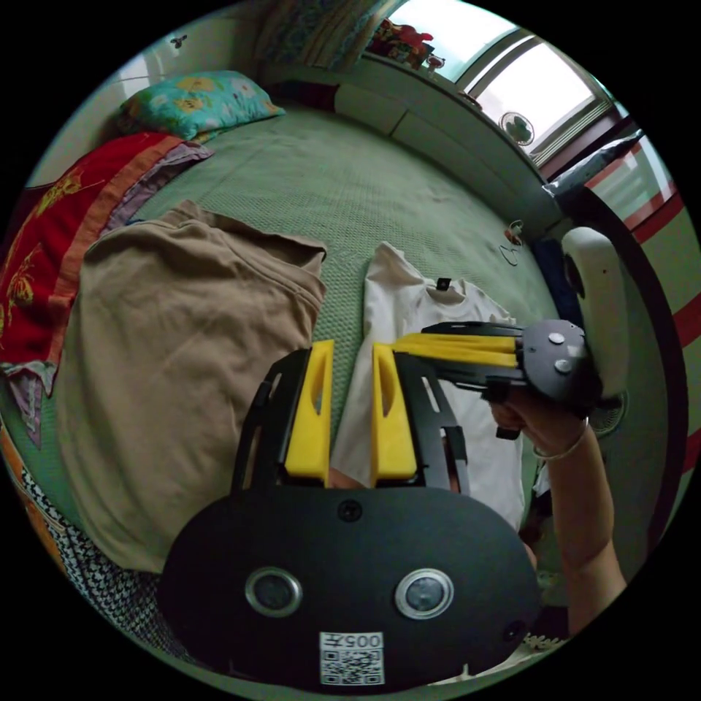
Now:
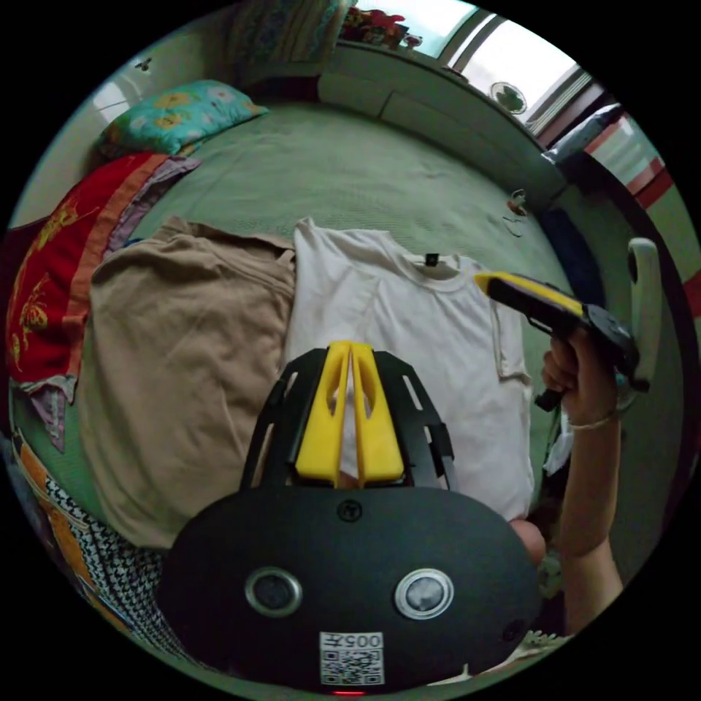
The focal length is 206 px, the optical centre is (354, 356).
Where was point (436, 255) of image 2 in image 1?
[448, 280]
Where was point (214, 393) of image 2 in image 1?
[222, 411]
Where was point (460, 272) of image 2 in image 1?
[465, 298]
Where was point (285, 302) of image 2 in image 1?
[307, 313]
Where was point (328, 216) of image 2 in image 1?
[343, 227]
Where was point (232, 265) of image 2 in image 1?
[251, 264]
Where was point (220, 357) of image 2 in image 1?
[232, 368]
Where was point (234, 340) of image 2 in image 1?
[249, 351]
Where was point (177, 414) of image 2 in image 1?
[174, 431]
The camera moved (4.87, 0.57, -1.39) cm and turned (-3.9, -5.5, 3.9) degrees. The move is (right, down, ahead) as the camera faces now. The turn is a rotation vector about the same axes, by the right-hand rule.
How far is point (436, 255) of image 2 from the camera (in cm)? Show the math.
Match in image 1: (448, 280)
Lens distortion: too large to triangulate
Depth ≈ 34.8 cm
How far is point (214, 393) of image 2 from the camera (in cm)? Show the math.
Match in image 1: (222, 411)
Lens distortion: too large to triangulate
Depth ≈ 19.1 cm
